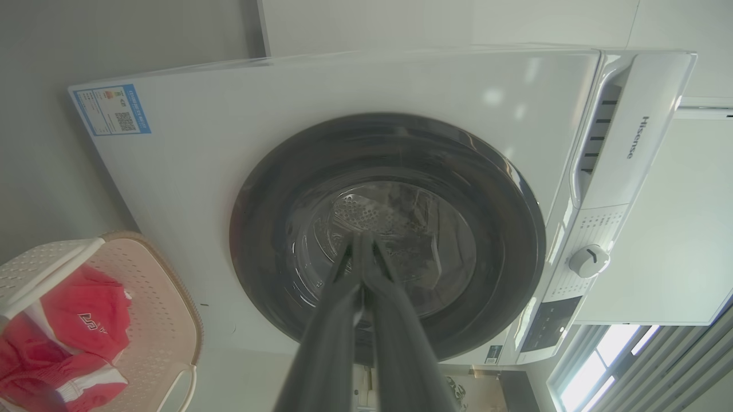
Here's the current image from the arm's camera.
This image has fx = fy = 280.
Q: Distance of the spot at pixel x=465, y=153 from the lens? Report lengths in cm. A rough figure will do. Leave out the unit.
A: 35
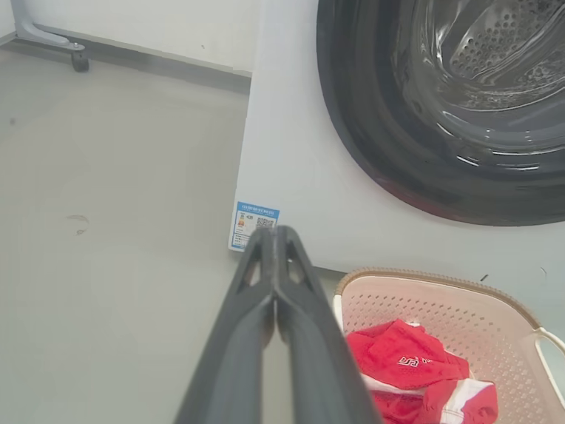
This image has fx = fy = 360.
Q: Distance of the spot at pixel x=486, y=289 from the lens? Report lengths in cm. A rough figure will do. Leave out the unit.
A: 53
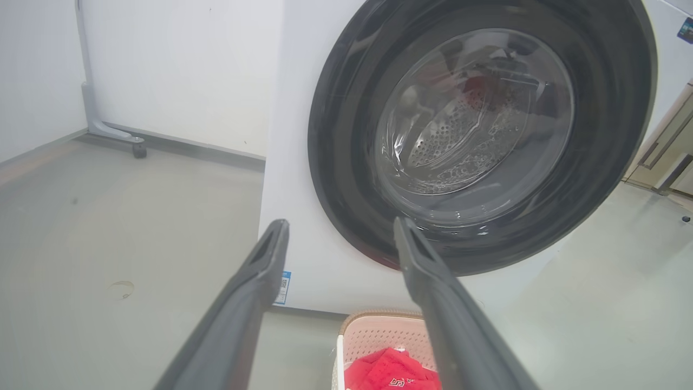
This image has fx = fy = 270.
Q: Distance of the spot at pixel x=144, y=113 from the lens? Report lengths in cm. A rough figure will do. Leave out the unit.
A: 106
